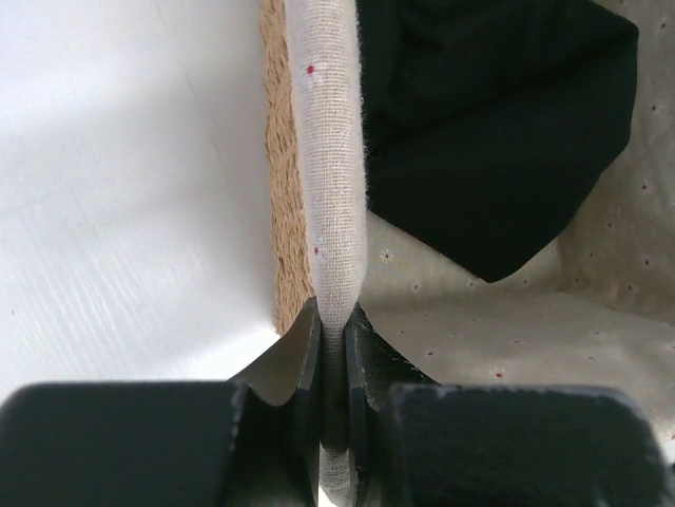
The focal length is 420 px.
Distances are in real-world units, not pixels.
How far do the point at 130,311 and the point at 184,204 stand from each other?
0.078m

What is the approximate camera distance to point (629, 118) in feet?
0.832

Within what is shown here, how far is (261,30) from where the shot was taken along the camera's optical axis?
0.262 meters

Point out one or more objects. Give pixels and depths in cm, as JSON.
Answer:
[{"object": "black t-shirt", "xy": [496, 127], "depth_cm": 25.3}]

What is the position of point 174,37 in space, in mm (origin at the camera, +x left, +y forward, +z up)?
(102, 252, 137)

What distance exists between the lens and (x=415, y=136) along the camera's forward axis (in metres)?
0.264

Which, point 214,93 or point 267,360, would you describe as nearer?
point 267,360

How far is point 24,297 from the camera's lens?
25.2 centimetres

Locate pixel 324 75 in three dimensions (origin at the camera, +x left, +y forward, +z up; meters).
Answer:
(0.004, 0.103, 0.046)

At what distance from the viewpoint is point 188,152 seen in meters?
0.264

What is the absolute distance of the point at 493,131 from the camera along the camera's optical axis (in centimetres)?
25.2

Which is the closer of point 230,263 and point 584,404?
point 584,404

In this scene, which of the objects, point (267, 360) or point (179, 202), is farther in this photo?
point (179, 202)

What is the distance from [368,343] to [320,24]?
0.078 m

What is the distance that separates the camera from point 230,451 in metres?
0.032

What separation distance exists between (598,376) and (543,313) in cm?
8.3

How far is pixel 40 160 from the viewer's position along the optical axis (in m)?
0.244

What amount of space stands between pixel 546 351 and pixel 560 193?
10.2cm
